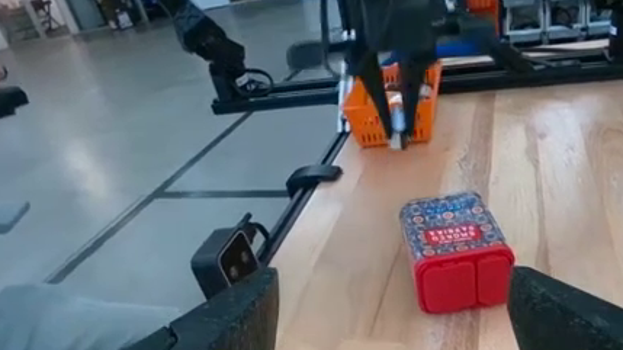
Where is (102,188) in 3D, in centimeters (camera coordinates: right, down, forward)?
(-121.8, 8.1, 284.3)

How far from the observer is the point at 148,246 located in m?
2.140

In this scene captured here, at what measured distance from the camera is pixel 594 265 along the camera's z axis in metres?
0.323

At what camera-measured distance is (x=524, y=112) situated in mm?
567

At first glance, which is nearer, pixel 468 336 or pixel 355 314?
pixel 468 336

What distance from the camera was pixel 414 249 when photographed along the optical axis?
319mm

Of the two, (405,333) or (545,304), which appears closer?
(545,304)

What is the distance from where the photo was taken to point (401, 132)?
0.453 meters

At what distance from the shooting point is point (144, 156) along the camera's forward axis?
10.283 ft

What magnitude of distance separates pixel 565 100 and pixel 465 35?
0.250 metres

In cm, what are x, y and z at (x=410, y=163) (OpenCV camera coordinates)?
(11.2, -1.3, 52.4)

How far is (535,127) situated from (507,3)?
74.22 inches

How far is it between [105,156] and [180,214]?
127.6cm

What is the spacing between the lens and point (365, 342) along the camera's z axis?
314 millimetres

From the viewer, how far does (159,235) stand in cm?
219.4

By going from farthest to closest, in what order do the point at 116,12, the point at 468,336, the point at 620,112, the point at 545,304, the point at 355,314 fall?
the point at 116,12
the point at 620,112
the point at 355,314
the point at 468,336
the point at 545,304

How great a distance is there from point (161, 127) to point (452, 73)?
10.429 ft

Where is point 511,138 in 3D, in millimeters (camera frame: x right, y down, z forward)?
(228, -41, 519)

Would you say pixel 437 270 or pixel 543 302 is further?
pixel 437 270

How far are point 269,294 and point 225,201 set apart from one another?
2.282 metres

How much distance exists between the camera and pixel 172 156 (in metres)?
3.025

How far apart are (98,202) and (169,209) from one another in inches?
21.22

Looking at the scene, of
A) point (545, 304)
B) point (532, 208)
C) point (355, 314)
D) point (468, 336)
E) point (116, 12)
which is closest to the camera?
point (545, 304)
